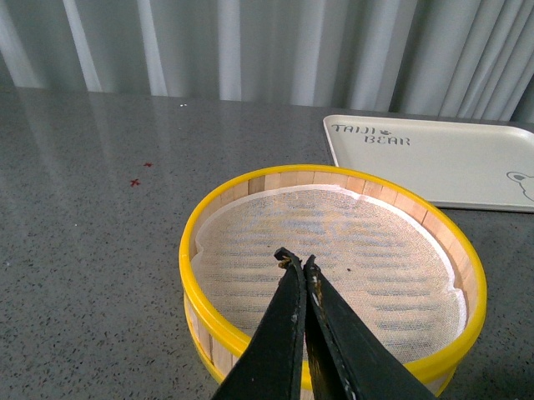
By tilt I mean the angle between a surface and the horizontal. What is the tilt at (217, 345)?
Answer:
88°
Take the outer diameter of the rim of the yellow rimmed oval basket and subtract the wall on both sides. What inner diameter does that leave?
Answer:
20.9 cm
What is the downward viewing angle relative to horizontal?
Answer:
34°
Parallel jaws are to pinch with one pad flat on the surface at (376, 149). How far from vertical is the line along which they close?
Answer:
0°
